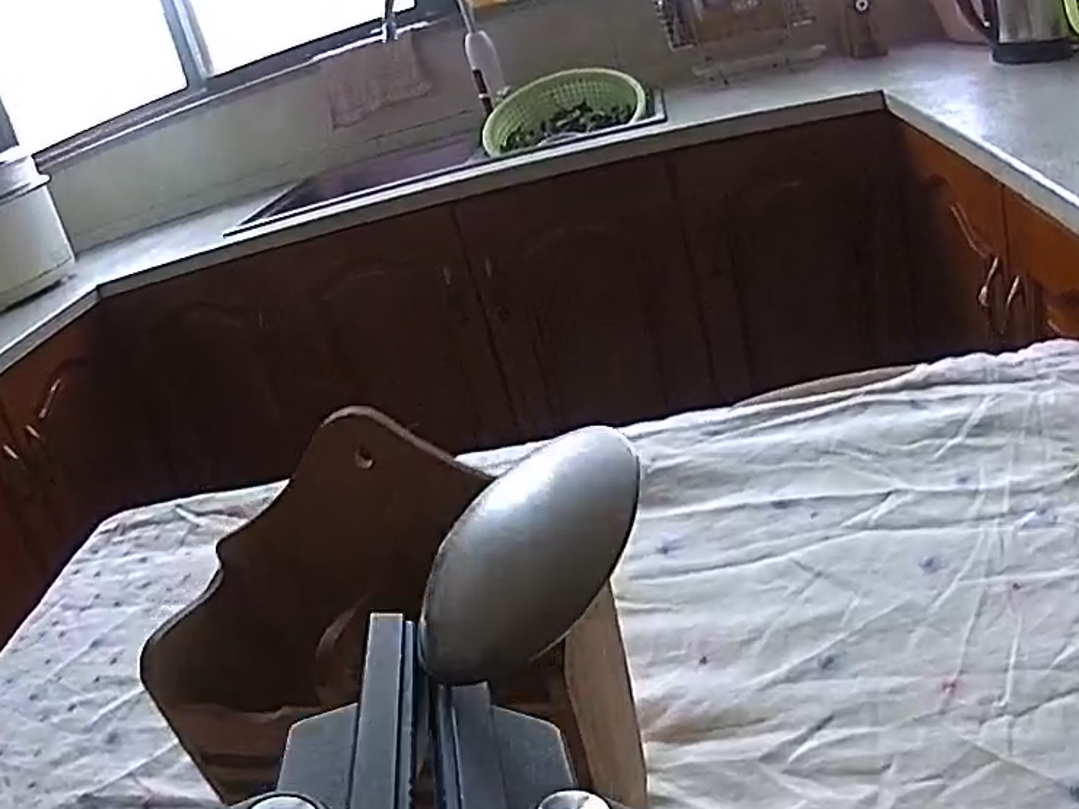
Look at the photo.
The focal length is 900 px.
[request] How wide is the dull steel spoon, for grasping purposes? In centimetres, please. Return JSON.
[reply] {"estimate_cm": 1.9}
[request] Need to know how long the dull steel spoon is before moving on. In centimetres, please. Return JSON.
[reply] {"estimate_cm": 3.8}
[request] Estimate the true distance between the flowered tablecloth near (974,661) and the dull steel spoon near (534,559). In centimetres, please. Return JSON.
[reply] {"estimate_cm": 32.6}
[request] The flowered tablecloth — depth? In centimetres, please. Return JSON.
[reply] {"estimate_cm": 31.8}
